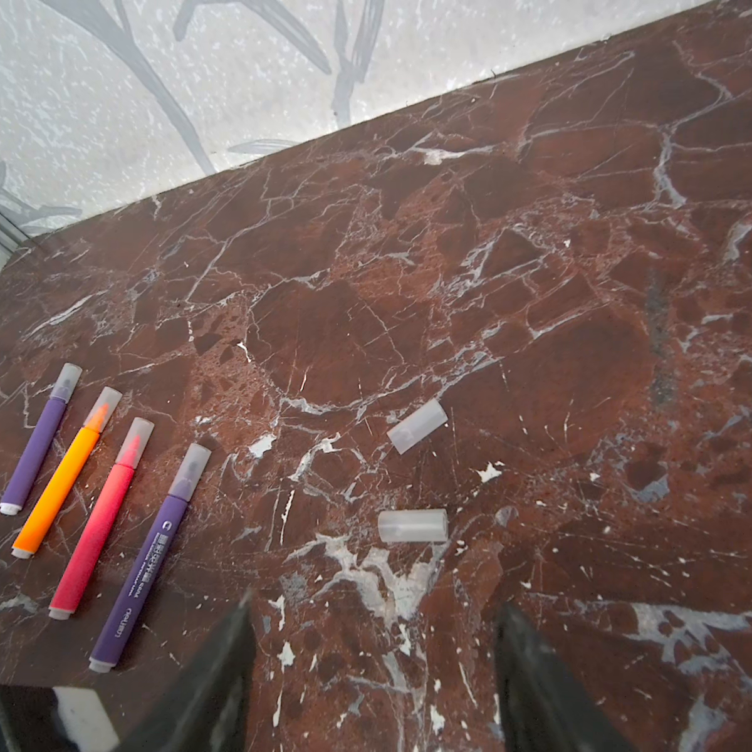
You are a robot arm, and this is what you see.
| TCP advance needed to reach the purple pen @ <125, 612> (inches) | 4.3 |
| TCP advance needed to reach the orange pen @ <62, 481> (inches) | 8.1 |
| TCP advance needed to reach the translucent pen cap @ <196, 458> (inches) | 7.2 |
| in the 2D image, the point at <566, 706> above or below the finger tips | below |
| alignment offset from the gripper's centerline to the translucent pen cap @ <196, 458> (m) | 0.126 left, 0.095 down |
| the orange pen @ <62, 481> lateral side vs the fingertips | left |
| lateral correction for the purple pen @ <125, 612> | left |
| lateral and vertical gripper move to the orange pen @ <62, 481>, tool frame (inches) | 9.8 left, 5.3 down |
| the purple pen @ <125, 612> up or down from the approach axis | down |
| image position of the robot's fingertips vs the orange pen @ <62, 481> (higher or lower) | lower |
